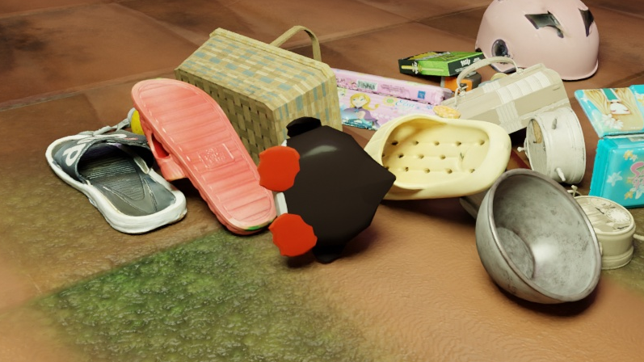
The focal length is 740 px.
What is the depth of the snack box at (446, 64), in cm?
133.5
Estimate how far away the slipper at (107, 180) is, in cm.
93.5
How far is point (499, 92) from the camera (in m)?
1.097
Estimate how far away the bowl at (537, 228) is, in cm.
77.4
